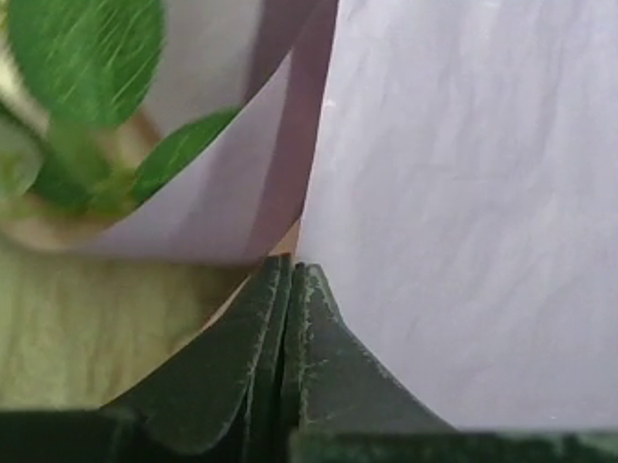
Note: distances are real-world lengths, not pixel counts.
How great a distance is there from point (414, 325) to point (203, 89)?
0.088 meters

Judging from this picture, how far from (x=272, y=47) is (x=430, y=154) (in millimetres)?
59

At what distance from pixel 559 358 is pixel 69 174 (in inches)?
5.48

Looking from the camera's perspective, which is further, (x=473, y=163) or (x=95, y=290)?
(x=95, y=290)

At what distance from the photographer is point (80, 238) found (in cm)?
18.6

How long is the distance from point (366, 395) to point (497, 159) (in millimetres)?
114

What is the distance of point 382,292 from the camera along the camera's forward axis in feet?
0.599

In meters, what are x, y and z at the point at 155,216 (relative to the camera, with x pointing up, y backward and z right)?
(0.004, -0.179, -0.038)

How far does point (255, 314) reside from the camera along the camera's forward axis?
11.3 centimetres

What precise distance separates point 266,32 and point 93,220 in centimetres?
7.1

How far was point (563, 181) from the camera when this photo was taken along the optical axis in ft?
0.621

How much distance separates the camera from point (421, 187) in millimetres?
177

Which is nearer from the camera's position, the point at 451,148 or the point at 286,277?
the point at 286,277

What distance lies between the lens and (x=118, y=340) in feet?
0.738

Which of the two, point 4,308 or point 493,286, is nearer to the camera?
point 493,286

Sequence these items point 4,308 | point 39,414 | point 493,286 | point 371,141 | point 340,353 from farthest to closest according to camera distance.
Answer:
point 4,308 > point 493,286 > point 371,141 > point 340,353 > point 39,414

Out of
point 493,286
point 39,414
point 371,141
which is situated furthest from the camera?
point 493,286

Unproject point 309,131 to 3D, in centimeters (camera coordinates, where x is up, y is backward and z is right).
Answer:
(2.4, -17.1, 0.0)

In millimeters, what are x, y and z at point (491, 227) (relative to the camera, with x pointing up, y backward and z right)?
(1, -187, 48)

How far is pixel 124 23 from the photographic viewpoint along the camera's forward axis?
5.96 inches

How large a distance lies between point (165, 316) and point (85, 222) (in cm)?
5.5

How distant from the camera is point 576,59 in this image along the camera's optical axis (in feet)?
0.597

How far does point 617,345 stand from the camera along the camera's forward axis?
20.4 cm
